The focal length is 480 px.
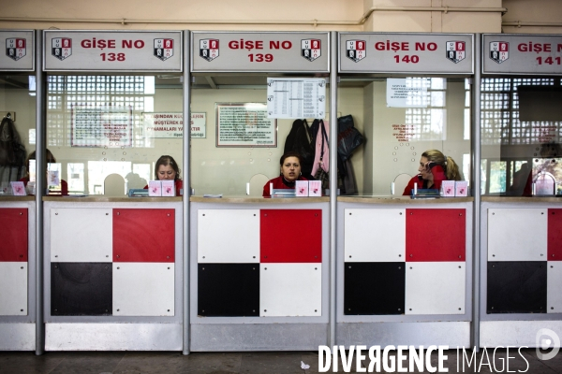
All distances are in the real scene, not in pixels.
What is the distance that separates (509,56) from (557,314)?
1.97m

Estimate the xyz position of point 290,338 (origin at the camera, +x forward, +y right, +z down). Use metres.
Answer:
(3.49, 0.07, 1.11)

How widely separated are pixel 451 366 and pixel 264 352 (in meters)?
1.31

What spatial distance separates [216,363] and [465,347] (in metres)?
1.84

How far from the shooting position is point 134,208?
3492 millimetres

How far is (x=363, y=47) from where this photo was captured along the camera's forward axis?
138 inches

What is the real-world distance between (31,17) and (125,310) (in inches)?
154

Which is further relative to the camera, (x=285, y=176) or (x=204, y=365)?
(x=285, y=176)

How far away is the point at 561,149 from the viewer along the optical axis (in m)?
4.22

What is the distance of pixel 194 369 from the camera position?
3193 millimetres

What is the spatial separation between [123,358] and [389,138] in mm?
2937

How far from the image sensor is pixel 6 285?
3480 millimetres

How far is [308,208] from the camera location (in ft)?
11.5

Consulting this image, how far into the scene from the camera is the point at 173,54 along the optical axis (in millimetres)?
3443

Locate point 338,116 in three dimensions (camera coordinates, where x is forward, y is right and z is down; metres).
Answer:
(3.63, 0.44, -0.54)

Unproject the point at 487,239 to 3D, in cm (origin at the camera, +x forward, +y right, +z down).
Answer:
(357, 154, 39)

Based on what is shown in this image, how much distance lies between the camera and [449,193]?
366 cm

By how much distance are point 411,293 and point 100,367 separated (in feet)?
7.36

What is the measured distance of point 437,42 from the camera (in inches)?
138
